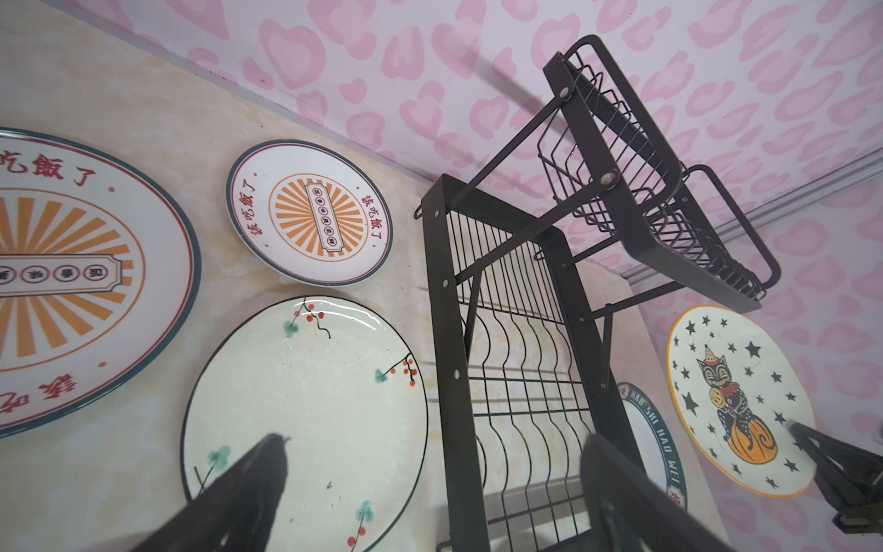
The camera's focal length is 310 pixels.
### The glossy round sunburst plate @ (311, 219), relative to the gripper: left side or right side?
Left.

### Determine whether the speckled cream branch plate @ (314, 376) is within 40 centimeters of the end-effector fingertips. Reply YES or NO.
YES.

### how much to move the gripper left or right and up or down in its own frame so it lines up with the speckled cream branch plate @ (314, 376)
Left by 102 millimeters, then down by 115 millimeters.

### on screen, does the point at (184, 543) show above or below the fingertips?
Below.

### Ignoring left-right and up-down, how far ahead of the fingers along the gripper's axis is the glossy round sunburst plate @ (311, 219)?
279 millimeters.

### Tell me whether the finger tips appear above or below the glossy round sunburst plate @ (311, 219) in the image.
Below.

